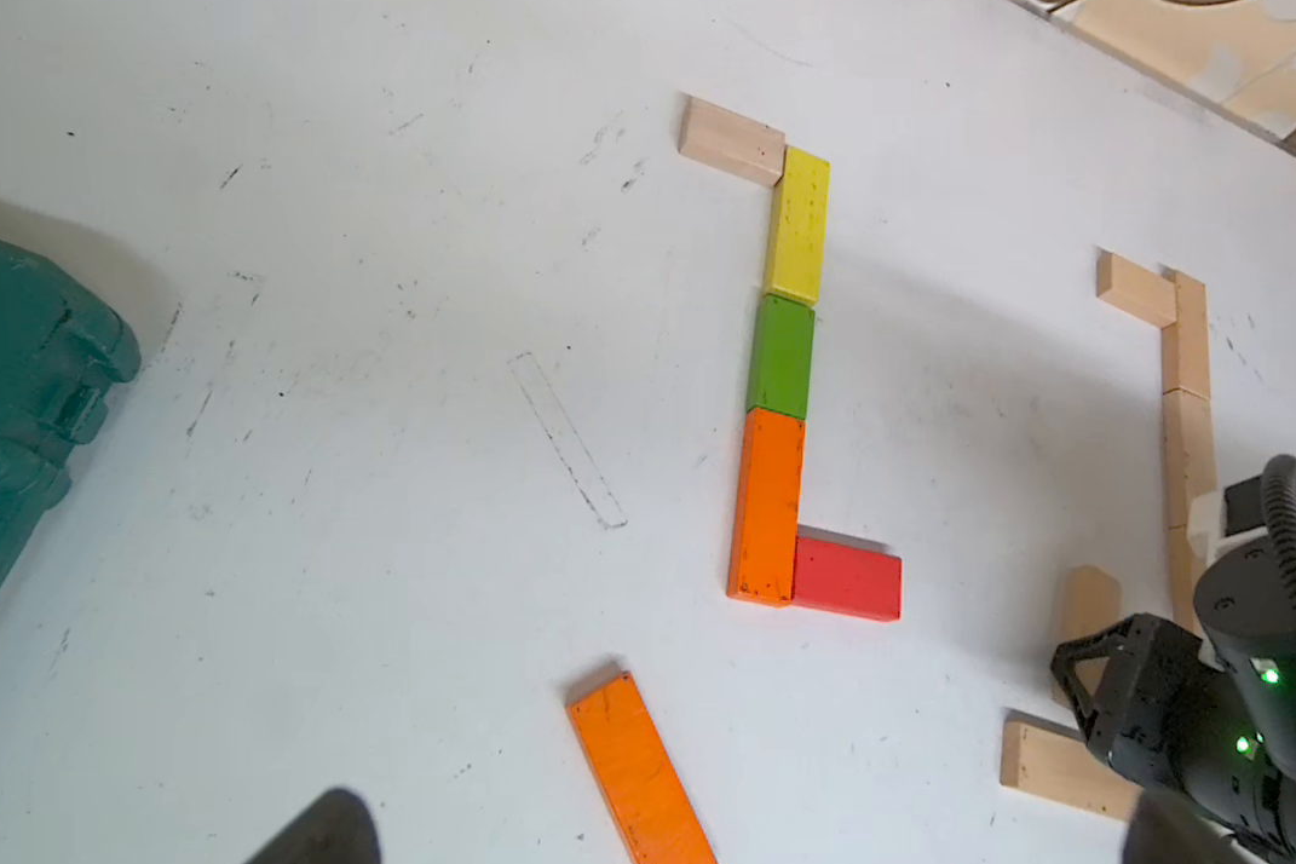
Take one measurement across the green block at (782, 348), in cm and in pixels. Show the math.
Actual span ≈ 6.1 cm
Edge pixels: (776, 412), (788, 297)
Span in pixels = √((788 - 776)² + (412 - 297)²) = 116 px
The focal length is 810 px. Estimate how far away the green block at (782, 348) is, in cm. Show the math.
Distance = focal length · actual span / span in pixels = 810 · 6.1 / 116 = 42.6 cm
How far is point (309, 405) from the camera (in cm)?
33.8
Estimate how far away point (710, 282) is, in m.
0.436
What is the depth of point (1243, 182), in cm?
67.0
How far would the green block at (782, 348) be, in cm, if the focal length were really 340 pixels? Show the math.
Distance = focal length · actual span / span in pixels = 340 · 6.1 / 116 = 17.9 cm
